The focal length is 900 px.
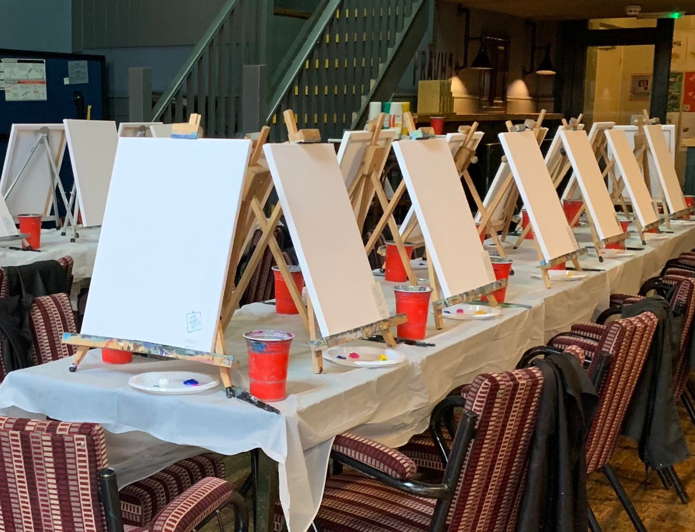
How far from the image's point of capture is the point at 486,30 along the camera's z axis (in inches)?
399

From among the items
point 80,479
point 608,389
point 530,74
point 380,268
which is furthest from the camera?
point 530,74

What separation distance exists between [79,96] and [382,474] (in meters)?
7.76

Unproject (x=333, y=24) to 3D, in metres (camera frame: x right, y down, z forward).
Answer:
(-0.11, -2.00, 7.44)

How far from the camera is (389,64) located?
8.08 m

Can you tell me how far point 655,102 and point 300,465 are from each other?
956 centimetres

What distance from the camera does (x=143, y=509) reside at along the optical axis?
2277mm

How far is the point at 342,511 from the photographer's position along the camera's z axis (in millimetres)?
2322

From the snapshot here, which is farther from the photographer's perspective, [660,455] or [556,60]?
[556,60]

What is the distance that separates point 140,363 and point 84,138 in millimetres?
2800

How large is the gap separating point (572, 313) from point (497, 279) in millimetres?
511

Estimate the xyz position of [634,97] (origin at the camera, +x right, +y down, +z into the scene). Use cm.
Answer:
(351, -206, 1103)

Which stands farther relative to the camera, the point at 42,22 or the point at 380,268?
the point at 42,22

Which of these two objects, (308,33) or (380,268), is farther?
(308,33)

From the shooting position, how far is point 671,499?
3.59 m

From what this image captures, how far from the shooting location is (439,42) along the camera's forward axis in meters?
9.09

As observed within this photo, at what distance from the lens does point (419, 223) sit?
10.6ft

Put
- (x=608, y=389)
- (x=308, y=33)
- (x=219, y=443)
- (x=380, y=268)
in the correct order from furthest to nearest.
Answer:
(x=308, y=33) → (x=380, y=268) → (x=608, y=389) → (x=219, y=443)

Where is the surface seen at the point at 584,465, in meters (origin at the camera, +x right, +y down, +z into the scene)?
(0.61, 0.51, 2.31)

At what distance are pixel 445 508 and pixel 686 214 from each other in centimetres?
466

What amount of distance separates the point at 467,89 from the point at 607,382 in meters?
7.71

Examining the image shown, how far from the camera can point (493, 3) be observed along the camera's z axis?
9406mm

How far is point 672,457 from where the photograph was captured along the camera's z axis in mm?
3078
